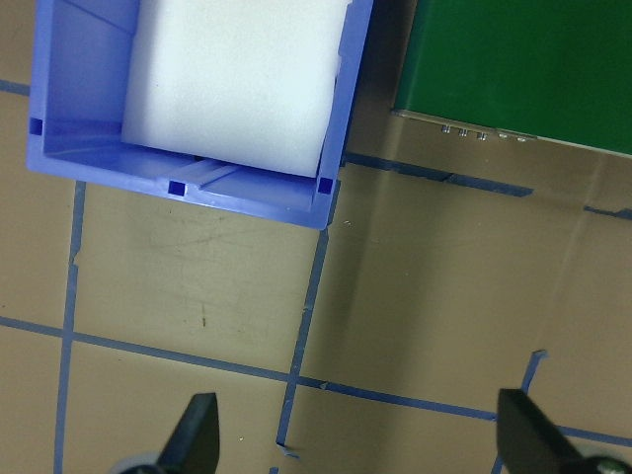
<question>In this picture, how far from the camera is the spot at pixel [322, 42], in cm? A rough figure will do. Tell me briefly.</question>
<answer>Its depth is about 38 cm.</answer>
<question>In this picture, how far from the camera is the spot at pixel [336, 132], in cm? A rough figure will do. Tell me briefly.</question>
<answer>Its depth is about 29 cm.</answer>
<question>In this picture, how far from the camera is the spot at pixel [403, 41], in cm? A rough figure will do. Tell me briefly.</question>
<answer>Its depth is about 40 cm.</answer>
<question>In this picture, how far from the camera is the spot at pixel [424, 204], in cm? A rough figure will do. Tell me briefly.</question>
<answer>Its depth is about 44 cm.</answer>
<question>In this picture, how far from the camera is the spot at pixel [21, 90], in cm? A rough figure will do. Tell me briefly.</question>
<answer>Its depth is about 43 cm.</answer>
